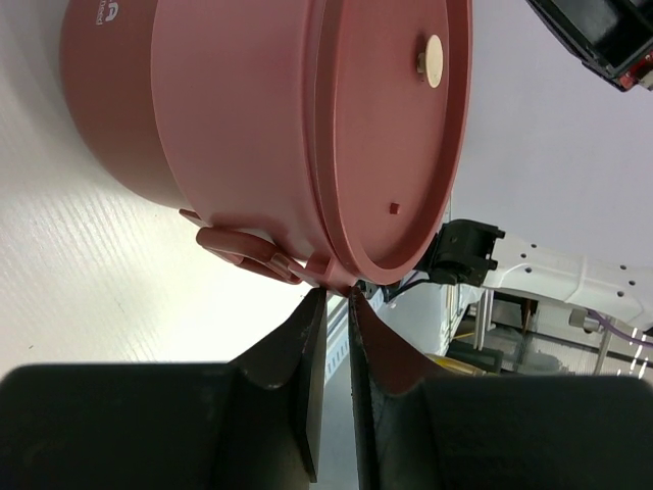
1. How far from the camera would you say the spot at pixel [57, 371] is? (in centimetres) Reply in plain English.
The distance between the lens and the spot at pixel [57, 371] is 3.5 centimetres.
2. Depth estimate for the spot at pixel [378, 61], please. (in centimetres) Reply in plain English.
The estimated depth of the spot at pixel [378, 61] from the camera is 12.9 centimetres.
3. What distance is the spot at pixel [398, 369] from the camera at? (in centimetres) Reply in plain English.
The camera sees the spot at pixel [398, 369] at a depth of 7.6 centimetres.
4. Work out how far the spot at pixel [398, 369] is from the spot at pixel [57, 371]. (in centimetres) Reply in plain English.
The distance of the spot at pixel [398, 369] from the spot at pixel [57, 371] is about 5.6 centimetres.
